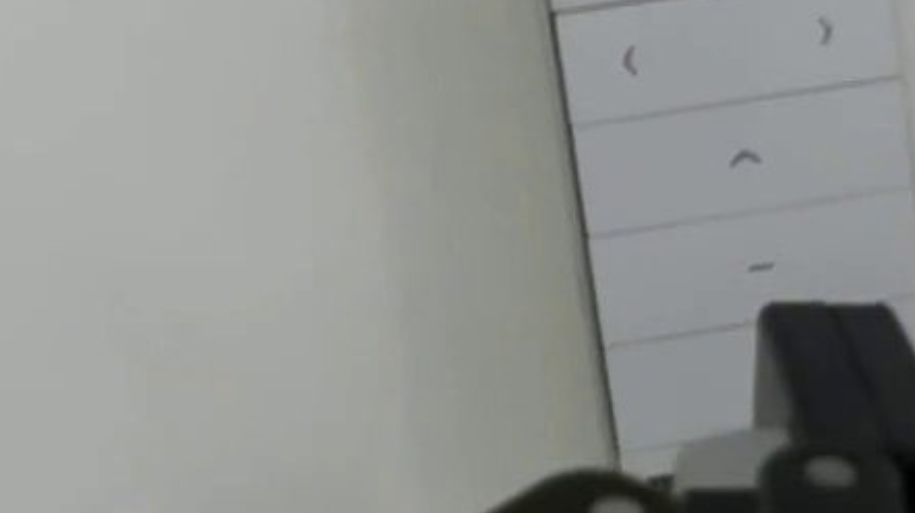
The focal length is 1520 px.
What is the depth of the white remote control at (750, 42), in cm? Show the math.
True span ≈ 4.1 cm
Edge pixels: (562, 70), (892, 22)
Apparent span = √((892 - 562)² + (70 - 22)²) = 333 px
Depth = focal length × true span / apparent span = 1520 × 4.1 / 333 = 18.7 cm
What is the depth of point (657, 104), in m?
0.184
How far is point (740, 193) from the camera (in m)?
0.186
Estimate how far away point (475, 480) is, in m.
0.203
